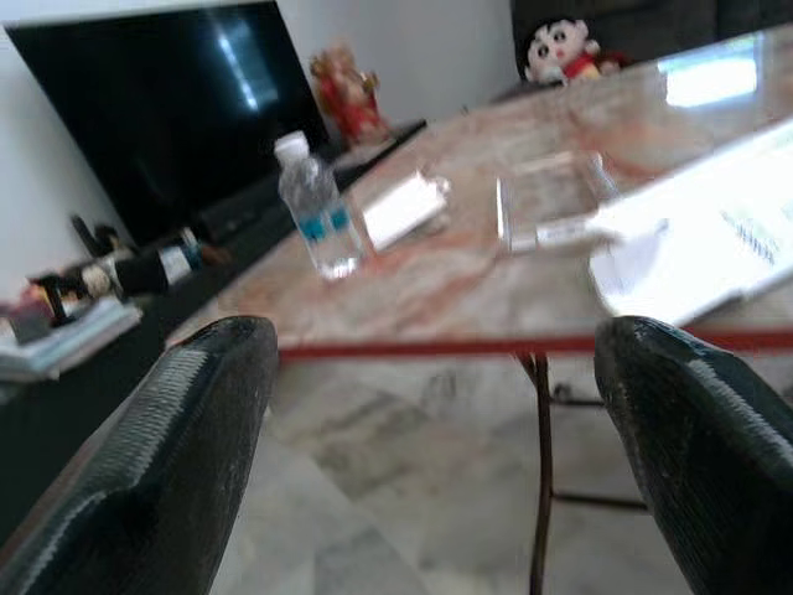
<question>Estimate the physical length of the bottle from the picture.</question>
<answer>14.0 cm</answer>
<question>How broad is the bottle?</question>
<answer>4.9 cm</answer>
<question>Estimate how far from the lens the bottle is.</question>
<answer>46.3 cm</answer>
